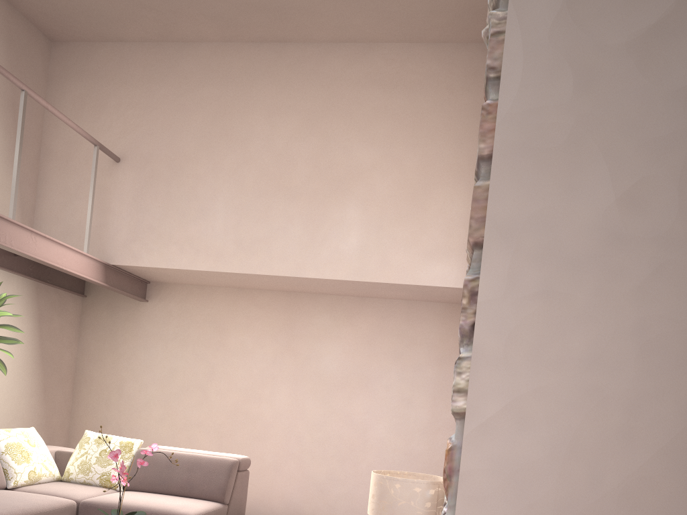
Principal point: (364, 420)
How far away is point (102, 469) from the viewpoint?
175 inches

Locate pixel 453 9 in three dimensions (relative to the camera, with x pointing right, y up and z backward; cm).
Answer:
(68, 313, -464)

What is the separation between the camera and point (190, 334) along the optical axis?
6124 mm

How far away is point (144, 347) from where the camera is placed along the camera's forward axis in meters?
6.20

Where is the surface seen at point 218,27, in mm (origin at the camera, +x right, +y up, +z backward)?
(-1238, 3333, -5168)

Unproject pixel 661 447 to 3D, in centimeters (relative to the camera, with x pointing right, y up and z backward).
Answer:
(24, -2, -49)

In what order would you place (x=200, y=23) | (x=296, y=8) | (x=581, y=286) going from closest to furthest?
1. (x=581, y=286)
2. (x=296, y=8)
3. (x=200, y=23)

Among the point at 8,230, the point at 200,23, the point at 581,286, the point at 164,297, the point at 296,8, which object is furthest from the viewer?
the point at 164,297

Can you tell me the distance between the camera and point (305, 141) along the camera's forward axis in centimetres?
525

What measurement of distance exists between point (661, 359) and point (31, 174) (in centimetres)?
643

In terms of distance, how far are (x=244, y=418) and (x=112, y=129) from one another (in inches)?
114

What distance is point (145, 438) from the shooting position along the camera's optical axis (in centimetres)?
619

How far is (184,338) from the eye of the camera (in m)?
6.13

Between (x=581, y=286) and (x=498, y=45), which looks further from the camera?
(x=498, y=45)

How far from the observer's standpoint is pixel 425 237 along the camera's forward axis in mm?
5071

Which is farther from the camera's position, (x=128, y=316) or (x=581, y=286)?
(x=128, y=316)

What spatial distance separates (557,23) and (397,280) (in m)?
4.67

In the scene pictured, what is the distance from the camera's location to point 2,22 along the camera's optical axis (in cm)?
507

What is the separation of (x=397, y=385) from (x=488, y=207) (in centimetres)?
527

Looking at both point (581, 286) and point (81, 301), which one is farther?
point (81, 301)

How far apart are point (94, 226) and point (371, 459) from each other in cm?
333

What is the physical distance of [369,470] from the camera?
5.82 meters

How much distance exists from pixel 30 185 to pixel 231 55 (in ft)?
7.15
